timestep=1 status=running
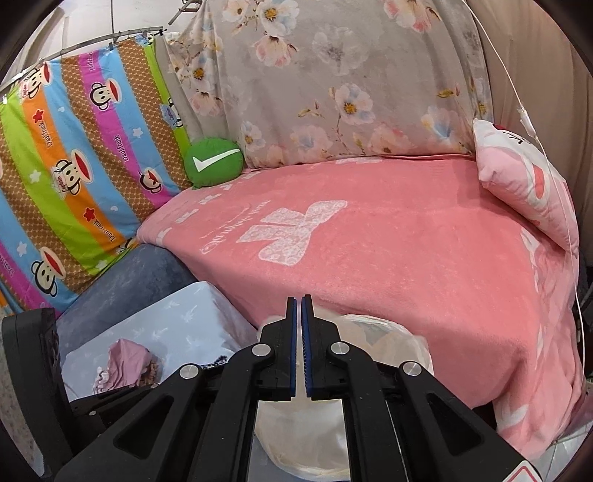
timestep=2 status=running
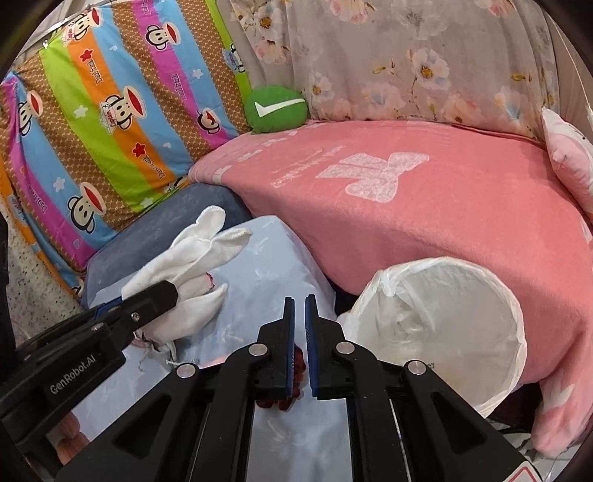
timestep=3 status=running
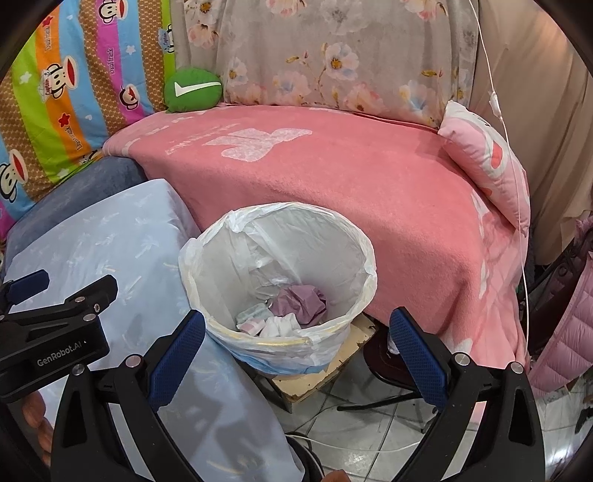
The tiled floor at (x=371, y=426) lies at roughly 68.0 centimetres from the camera.
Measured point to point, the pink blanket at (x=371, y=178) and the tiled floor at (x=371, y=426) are 89.7 centimetres apart.
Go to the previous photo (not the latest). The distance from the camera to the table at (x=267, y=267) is 41.4 centimetres.
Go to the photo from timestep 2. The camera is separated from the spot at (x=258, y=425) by 20.6 centimetres.
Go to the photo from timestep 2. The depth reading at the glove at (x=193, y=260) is 14.7 centimetres.
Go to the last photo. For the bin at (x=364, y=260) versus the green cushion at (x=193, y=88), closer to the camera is the bin.
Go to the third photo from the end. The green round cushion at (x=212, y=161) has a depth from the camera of 117.3 centimetres.
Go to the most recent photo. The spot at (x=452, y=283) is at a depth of 30.3 centimetres.
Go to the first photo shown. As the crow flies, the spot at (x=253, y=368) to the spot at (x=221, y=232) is 63.5 centimetres.
